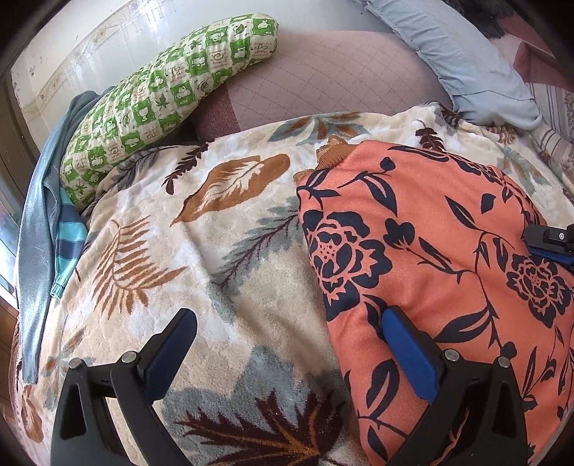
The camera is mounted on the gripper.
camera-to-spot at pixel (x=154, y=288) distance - 18.5 centimetres.
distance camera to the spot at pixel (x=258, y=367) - 12.7 centimetres.
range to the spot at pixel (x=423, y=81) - 29.1 centimetres.
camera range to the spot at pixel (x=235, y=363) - 13.2 centimetres.
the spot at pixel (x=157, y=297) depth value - 17.8 centimetres.
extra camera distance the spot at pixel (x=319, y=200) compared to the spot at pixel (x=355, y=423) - 4.9 centimetres.
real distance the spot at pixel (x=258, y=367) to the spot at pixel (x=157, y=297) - 11.9 centimetres.
